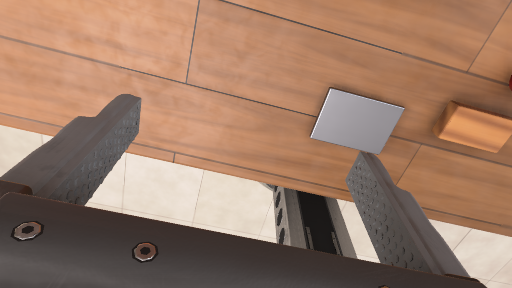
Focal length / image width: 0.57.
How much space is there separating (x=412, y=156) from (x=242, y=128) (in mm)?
331

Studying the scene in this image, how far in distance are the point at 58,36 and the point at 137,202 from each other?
4.413 ft

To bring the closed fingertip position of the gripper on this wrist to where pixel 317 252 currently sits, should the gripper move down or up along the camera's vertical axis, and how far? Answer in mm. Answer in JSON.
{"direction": "down", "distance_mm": 26}

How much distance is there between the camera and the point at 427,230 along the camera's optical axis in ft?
0.355

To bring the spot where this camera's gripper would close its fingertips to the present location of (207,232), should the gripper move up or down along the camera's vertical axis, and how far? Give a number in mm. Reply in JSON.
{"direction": "down", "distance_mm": 20}

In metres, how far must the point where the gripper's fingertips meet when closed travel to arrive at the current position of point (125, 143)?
0.059

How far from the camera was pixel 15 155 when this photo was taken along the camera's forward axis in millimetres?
1515

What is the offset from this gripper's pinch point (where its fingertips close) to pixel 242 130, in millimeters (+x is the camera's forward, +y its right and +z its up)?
(394, -22, 24)

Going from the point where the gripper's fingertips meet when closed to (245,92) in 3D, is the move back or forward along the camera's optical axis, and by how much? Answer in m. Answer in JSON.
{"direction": "forward", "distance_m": 0.358}

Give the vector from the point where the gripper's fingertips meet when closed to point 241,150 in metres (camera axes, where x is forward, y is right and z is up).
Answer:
(0.415, -0.025, -0.013)

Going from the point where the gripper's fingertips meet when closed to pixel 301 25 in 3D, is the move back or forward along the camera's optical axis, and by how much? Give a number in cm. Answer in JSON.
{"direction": "forward", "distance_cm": 30.5}

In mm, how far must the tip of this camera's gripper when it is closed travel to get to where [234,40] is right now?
356

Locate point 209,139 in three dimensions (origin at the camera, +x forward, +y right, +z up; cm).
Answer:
(55.6, -8.7, 0.8)

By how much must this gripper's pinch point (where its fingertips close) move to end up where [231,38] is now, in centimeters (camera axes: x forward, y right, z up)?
(31.5, -3.6, 16.4)

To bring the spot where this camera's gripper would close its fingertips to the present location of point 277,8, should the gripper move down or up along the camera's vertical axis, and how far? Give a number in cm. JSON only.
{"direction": "up", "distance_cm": 20.1}

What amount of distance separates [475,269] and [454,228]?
0.446 meters

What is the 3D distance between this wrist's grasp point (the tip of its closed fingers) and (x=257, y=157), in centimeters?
42.4

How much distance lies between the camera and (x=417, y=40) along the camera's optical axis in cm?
46.9

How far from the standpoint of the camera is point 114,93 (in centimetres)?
51.2

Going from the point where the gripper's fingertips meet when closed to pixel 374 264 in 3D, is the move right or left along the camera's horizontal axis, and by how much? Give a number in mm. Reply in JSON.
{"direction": "right", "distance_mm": 30}
